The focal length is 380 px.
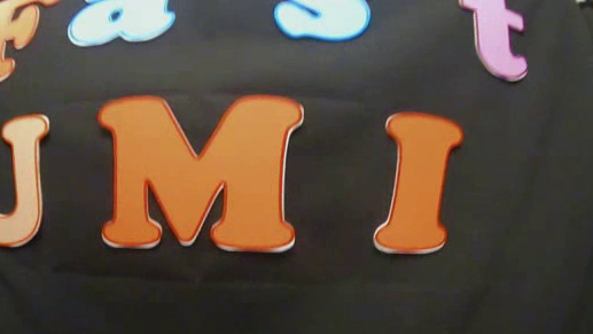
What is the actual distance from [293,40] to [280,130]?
0.234 meters

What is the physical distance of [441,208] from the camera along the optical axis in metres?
0.759

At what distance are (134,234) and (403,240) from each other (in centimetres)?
55.2

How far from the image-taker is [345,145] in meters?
0.752

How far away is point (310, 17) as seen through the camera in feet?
2.552

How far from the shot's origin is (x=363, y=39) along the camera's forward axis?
77.8cm

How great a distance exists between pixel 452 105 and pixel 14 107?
992 mm

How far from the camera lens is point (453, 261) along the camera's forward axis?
29.66 inches

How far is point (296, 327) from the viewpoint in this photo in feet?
2.340

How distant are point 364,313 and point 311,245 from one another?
208 mm

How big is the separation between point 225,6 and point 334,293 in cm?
76.0

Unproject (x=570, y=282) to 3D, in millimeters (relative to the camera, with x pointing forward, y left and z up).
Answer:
(784, -756, -289)

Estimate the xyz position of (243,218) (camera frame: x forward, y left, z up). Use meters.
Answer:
(0.722, 0.103, -0.113)

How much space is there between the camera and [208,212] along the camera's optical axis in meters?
0.720

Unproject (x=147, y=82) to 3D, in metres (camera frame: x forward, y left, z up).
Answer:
(0.739, 0.301, 0.223)

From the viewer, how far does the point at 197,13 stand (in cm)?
76.7

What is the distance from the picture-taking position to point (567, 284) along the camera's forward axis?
78.2 centimetres

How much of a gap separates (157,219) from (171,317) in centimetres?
23.9
